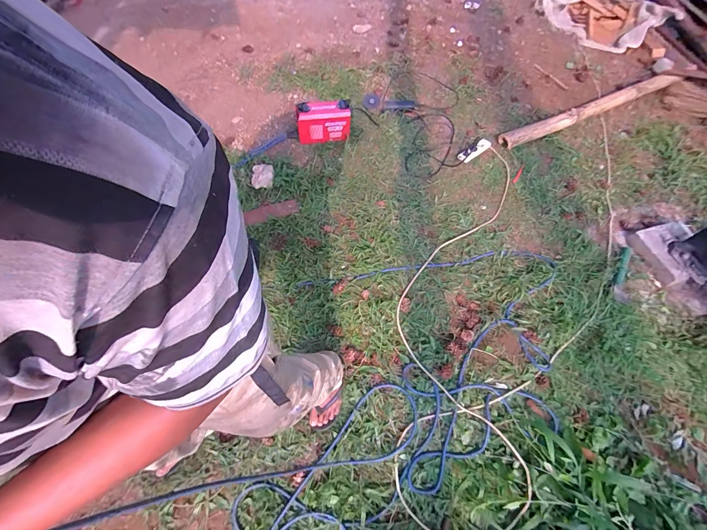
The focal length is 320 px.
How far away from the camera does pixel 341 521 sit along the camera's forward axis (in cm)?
103.3

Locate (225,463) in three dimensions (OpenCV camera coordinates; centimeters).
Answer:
(-42.9, 66.9, 106.1)

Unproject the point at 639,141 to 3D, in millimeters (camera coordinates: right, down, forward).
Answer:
(1629, -704, 1796)

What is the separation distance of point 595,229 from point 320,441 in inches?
60.78

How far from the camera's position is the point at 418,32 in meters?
2.13

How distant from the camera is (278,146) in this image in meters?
1.66

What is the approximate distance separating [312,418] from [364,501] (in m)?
0.31

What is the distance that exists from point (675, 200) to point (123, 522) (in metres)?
2.73

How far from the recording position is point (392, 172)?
1.60 metres

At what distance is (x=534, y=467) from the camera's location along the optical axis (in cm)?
106.9

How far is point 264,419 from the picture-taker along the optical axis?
58.7 centimetres

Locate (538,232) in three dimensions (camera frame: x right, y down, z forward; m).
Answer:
(0.878, -0.154, 1.494)

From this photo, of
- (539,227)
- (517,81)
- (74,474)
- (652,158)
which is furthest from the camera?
(517,81)

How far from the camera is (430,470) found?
111.3 cm

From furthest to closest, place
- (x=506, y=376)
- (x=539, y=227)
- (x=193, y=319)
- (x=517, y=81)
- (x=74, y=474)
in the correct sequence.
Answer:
(x=517, y=81)
(x=539, y=227)
(x=506, y=376)
(x=74, y=474)
(x=193, y=319)

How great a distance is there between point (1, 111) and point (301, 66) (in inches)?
88.24

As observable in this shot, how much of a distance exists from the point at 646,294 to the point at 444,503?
1203 mm

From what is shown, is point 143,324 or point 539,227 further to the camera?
point 539,227

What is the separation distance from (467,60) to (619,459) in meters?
2.26

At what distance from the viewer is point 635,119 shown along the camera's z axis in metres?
1.97

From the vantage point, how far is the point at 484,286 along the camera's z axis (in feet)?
4.46

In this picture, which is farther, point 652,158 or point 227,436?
point 652,158

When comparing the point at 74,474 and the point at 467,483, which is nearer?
the point at 74,474
